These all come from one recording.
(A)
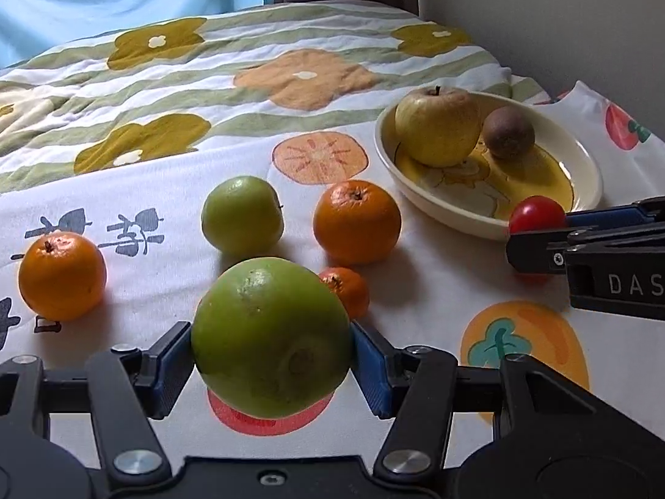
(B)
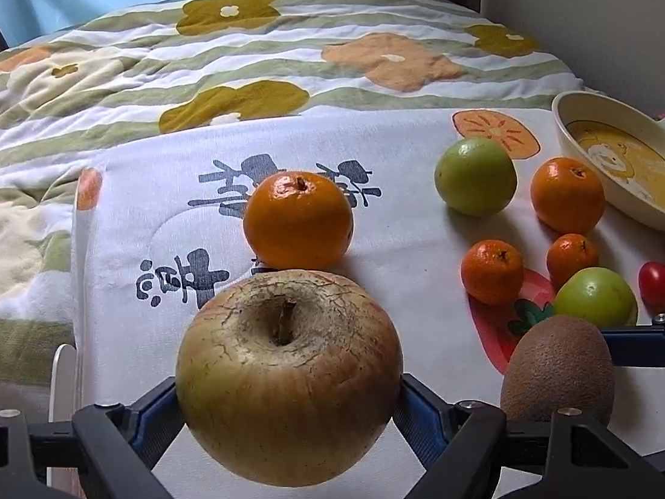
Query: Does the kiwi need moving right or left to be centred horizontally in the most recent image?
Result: left
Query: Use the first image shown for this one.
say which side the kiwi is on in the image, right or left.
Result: right
